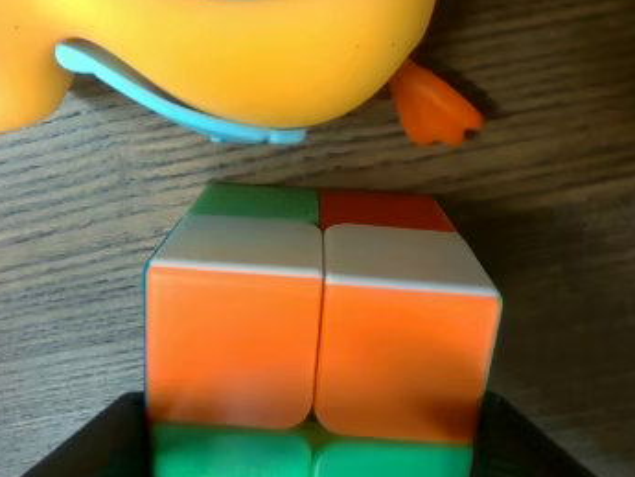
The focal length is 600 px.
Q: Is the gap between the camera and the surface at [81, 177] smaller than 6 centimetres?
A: No
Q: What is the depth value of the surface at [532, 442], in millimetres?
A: It's 75 millimetres away.
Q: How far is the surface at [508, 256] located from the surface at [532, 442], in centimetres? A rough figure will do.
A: 6 centimetres
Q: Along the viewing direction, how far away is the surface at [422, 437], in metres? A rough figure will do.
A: The surface at [422, 437] sits about 0.09 metres away.
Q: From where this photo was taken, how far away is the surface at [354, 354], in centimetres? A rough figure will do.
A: Roughly 8 centimetres from the viewpoint.
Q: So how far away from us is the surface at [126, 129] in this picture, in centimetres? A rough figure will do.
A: The depth is 13 centimetres.
